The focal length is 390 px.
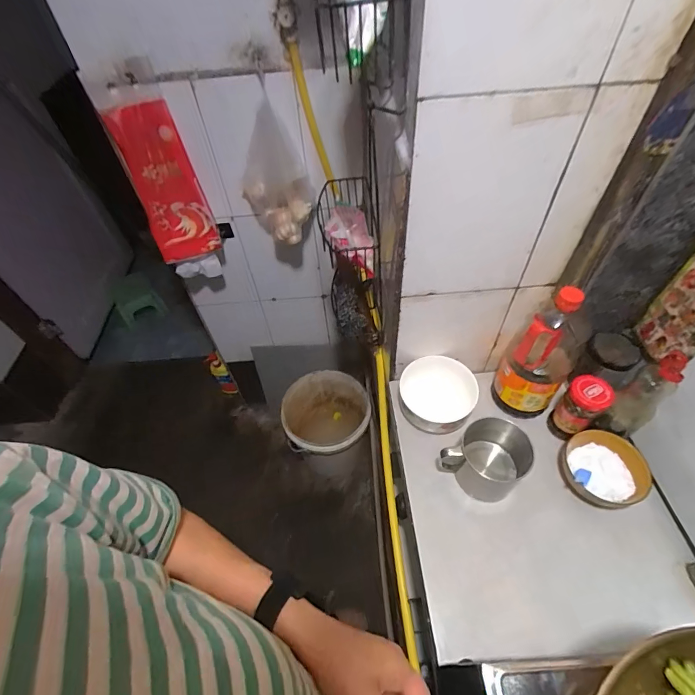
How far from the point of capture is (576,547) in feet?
2.09

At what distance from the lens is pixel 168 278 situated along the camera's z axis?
6.843 ft

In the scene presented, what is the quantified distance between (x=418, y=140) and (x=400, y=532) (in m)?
0.85

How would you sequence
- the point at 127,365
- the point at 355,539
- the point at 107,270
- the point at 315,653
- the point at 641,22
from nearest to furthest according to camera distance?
the point at 315,653 < the point at 641,22 < the point at 355,539 < the point at 127,365 < the point at 107,270

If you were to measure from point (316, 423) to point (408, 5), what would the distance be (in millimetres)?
1316

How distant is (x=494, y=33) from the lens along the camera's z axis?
0.39 metres

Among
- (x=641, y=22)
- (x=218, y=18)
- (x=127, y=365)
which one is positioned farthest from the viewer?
(x=127, y=365)

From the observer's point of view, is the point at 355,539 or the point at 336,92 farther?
the point at 355,539

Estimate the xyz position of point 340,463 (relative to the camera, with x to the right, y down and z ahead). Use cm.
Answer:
(-2.7, 43.6, 144.8)

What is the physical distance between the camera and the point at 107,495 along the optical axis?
0.964ft

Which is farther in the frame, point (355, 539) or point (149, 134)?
point (355, 539)

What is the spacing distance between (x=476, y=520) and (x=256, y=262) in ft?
2.74

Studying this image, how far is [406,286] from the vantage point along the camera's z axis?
62.9 cm

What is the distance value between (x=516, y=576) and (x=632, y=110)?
0.67 meters

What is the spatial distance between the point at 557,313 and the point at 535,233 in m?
0.13

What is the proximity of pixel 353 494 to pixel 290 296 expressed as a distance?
765mm

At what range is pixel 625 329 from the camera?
0.72 meters

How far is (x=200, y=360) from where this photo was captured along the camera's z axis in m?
1.78

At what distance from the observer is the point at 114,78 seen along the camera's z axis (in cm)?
72.4

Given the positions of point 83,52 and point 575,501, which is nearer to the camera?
point 575,501

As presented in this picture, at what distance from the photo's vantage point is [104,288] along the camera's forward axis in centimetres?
188.6

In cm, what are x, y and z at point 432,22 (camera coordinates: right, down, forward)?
(8.3, -31.7, 37.8)

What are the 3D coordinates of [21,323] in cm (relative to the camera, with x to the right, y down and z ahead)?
(-133.9, -9.7, 159.1)
